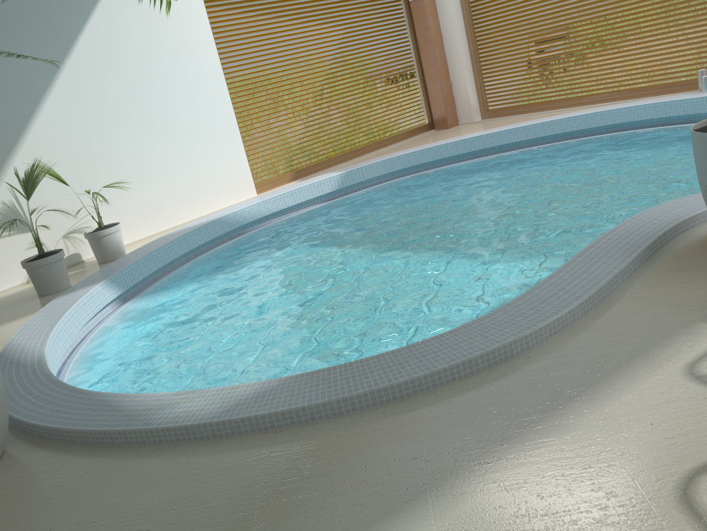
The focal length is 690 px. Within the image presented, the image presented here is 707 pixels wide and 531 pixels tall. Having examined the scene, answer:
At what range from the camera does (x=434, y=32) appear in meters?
11.5

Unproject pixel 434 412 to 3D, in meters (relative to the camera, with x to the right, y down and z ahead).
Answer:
(0.33, 0.60, 2.83)

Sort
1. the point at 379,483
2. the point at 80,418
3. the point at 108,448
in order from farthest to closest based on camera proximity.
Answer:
the point at 80,418 > the point at 108,448 > the point at 379,483

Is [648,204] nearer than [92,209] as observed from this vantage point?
Yes

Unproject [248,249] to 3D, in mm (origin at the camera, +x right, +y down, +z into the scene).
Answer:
(-1183, -184, 7752)

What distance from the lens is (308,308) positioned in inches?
208

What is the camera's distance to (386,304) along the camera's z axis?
496 centimetres

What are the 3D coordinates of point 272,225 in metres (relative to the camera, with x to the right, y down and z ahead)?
(-1.04, -0.52, 8.77)

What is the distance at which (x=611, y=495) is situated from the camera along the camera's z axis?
2.10 metres

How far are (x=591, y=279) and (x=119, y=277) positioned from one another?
4628 mm

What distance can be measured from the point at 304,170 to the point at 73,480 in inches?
305

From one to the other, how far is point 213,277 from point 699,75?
6639 millimetres

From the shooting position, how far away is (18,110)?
7.39 metres

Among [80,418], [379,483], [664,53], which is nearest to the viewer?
[379,483]

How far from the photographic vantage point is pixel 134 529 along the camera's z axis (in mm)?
2523

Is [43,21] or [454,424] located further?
[43,21]

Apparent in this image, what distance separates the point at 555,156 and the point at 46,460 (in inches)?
282

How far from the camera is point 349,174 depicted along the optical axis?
9.44 metres

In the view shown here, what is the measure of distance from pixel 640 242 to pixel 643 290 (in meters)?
0.55

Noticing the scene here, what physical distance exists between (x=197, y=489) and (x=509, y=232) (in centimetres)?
398

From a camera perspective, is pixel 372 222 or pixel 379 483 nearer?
pixel 379 483

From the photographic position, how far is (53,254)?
6.73 meters

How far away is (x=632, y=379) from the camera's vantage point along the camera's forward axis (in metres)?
2.71
